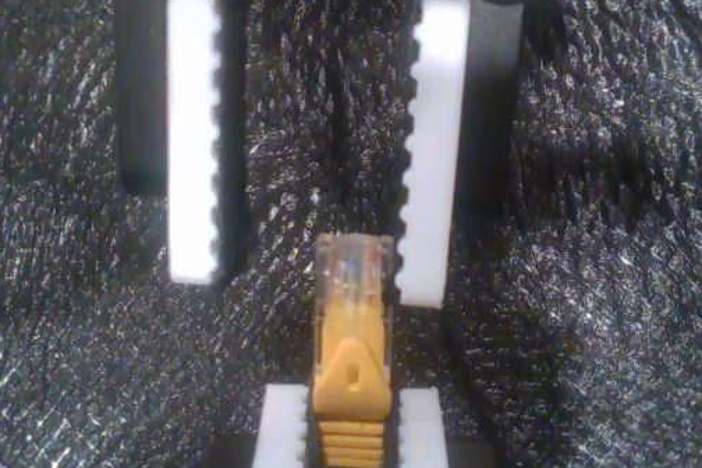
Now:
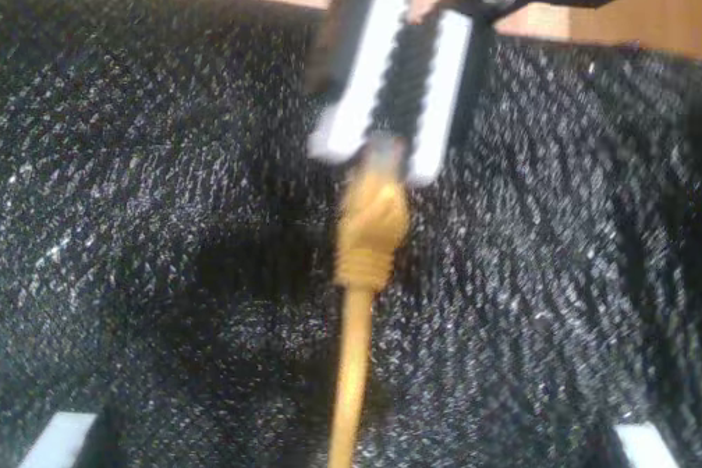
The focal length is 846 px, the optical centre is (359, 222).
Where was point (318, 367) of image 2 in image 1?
[453, 309]
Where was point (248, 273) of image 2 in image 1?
[349, 208]
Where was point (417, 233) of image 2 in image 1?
[556, 118]
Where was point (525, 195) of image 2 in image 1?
out of view
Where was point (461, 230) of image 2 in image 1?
[617, 102]
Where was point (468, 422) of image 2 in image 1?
[665, 353]
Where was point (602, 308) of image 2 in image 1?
out of view
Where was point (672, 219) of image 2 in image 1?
out of view
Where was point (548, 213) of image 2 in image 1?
out of view
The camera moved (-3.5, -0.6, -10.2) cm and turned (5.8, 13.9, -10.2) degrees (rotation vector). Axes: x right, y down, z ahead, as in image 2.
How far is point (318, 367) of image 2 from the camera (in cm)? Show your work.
Match in image 1: (453, 309)
Lens distortion: small
With the camera's turn undone = (453, 309) rotated by (-5.8, -13.9, 10.2) degrees = (222, 395)
Shift in x = 222 - 318 = -96 px
Pixels from centre = 222 - 359 = -137 px
Depth = (focal length · move right - pixels from centre · move ahead) / shift = (846 · (-3.5) - (-137) · (-10.2)) / (-96) = (-2961 - 1397.4) / (-96) = -4358.4 / (-96) = 45.4 cm
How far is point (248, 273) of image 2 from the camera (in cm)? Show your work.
Match in image 1: (349, 208)
Lens distortion: small
With the camera's turn undone = (349, 208) rotated by (-5.8, -13.9, 10.2) degrees = (135, 274)
Shift in x = 135 - 248 = -113 px
Pixels from centre = 135 - 359 = -224 px
Depth = (focal length · move right - pixels from centre · move ahead) / shift = (846 · (-3.5) - (-224) · (-10.2)) / (-113) = (-2961 - 2284.8) / (-113) = -5245.8 / (-113) = 46.4 cm
